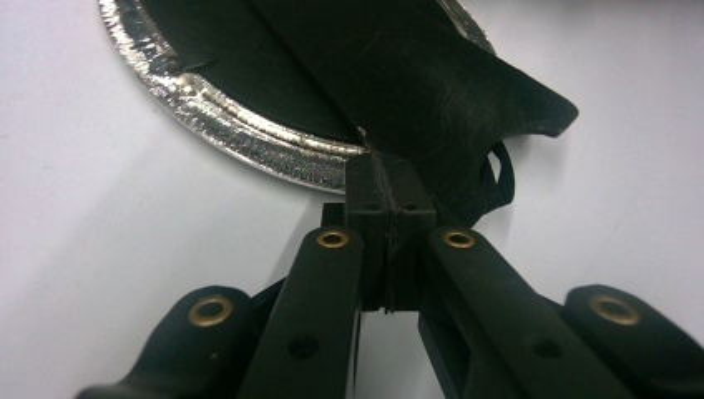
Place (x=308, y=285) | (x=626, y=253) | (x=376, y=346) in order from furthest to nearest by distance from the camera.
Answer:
(x=626, y=253)
(x=376, y=346)
(x=308, y=285)

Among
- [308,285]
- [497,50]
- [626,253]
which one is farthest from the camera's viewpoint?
[497,50]

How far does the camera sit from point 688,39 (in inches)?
7.05

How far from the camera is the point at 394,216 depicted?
7.9cm

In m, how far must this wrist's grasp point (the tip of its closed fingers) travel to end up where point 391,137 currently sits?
0.017

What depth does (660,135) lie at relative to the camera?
0.147 metres

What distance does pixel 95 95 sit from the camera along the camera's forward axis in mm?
122

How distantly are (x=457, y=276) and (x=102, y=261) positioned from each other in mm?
94

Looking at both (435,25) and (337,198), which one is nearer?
(337,198)

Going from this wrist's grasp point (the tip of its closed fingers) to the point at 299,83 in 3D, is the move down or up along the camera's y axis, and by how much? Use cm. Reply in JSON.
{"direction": "up", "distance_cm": 3.4}

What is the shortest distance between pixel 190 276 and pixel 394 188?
0.201 feet

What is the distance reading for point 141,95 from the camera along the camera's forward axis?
118mm

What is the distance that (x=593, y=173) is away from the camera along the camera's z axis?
0.439 ft

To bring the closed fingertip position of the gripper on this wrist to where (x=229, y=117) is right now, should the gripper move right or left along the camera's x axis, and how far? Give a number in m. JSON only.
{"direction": "left", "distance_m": 0.042}

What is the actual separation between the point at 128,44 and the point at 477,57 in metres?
0.119

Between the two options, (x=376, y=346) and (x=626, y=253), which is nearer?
(x=376, y=346)

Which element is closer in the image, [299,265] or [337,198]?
[299,265]

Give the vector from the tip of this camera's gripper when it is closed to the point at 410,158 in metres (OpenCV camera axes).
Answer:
(0.013, -0.008, 0.000)

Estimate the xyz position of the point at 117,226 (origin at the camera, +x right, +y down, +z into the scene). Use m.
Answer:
(-0.068, 0.008, 0.103)

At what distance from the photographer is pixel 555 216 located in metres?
0.123

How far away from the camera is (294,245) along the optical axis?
10.8 cm

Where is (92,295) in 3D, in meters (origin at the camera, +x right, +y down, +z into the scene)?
(-0.069, 0.025, 0.094)

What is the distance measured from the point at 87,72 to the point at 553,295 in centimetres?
17.3

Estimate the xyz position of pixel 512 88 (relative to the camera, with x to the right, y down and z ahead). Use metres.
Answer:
(0.053, -0.037, 0.118)

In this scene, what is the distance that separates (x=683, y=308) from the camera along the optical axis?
114mm

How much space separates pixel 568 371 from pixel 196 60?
12.6cm

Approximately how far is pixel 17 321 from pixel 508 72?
6.25 inches
